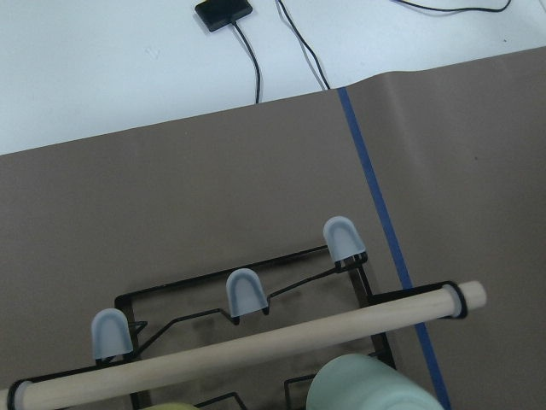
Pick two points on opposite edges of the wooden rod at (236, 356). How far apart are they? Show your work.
True size ~ 1.3 cm
Edges: (233, 340), (239, 367)
Size in the image = sqrt((239 - 233)**2 + (367 - 340)**2) = 28 px
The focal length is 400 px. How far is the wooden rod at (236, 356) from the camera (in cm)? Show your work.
Distance = focal length * true size / size in the image = 400 * 1.3 / 28 = 18.6 cm
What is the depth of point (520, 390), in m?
0.357
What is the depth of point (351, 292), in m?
0.374
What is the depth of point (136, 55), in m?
0.564
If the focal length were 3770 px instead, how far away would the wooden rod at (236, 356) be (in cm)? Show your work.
Distance = focal length * true size / size in the image = 3770 * 1.3 / 28 = 175.0 cm
